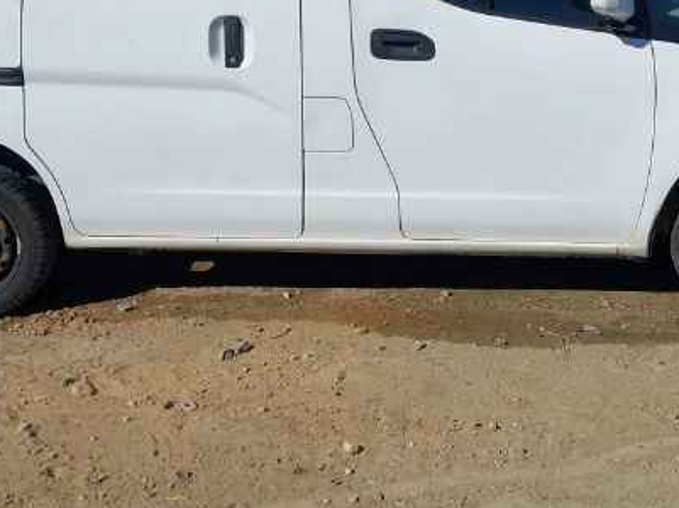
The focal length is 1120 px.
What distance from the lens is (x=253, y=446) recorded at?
12.9 feet

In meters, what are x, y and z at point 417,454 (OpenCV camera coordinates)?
(0.26, 0.67, 3.85)

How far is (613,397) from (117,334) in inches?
82.0

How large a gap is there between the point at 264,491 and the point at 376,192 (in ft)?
4.75

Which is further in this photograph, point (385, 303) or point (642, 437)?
point (385, 303)

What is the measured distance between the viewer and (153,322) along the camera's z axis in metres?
5.00

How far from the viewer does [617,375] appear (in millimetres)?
4393

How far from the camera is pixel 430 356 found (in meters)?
4.59

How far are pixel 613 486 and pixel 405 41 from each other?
73.8 inches

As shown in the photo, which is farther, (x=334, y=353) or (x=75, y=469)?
(x=334, y=353)

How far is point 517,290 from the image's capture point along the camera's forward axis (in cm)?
524

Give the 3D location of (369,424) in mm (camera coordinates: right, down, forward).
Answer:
(110, 601, 4070)

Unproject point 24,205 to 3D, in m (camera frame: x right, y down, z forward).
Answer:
(-1.33, -0.21, 4.79)

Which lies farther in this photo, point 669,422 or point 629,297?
point 629,297

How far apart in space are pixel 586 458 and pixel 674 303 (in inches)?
58.3

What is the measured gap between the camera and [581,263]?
5545 millimetres

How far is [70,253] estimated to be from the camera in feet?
19.1

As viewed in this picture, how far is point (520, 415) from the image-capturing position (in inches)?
161

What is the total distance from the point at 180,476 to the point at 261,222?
4.26 feet

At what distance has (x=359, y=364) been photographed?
14.9 ft

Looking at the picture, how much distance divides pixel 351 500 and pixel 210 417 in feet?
2.52
